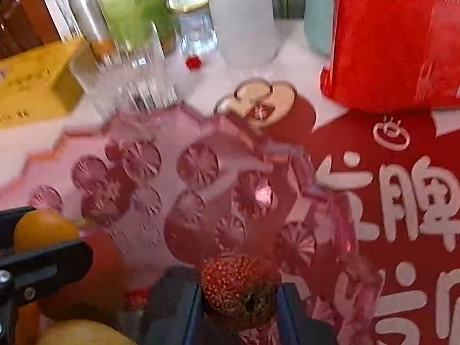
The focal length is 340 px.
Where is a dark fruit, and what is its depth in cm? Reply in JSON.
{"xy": [239, 284], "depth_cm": 11.5}
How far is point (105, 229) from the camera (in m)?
0.236
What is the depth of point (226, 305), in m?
0.114
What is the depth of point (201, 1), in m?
0.306
